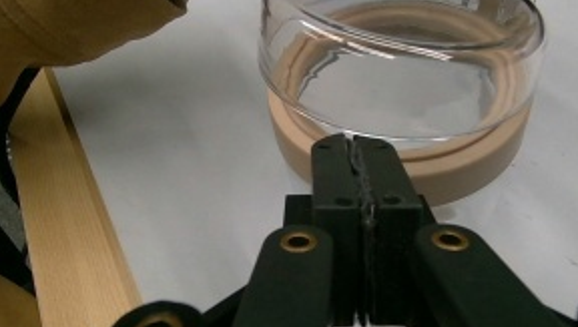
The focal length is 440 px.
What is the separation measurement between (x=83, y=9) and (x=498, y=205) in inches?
8.22

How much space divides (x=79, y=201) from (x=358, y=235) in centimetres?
20.5

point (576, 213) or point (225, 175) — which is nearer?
point (576, 213)

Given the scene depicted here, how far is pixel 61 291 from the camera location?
8.33 inches

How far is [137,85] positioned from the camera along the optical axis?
29.5 cm

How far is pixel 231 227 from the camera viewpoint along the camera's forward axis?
0.707 ft

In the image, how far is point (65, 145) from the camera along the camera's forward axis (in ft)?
0.890

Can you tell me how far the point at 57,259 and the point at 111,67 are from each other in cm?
14.7

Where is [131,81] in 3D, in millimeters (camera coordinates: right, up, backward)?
(-107, 56, -299)

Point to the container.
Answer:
[400, 51]

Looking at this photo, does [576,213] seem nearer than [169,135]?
Yes

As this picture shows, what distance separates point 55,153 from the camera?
0.269 m

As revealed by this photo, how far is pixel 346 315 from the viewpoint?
0.267ft

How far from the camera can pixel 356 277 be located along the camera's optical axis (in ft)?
0.265

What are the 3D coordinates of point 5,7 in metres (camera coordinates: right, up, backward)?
(-0.122, 0.067, -0.189)

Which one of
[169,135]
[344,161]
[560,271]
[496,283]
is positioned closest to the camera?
[496,283]

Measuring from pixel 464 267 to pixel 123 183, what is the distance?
21.5 centimetres

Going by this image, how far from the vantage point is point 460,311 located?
0.183 ft
